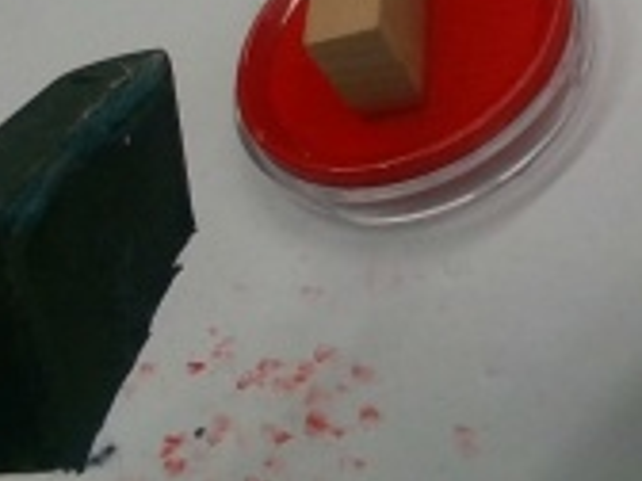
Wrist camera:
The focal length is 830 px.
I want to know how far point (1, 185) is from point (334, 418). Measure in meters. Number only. 0.090
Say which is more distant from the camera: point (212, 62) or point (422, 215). point (212, 62)
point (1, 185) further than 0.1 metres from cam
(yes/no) No.
